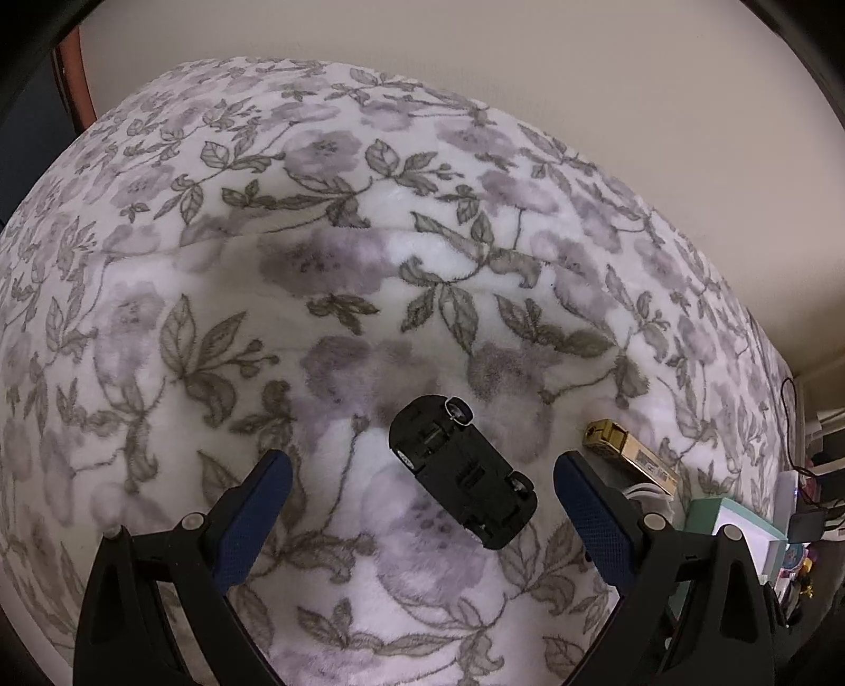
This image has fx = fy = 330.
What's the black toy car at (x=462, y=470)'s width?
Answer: 3.3cm
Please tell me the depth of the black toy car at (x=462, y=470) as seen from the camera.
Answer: 12.9cm
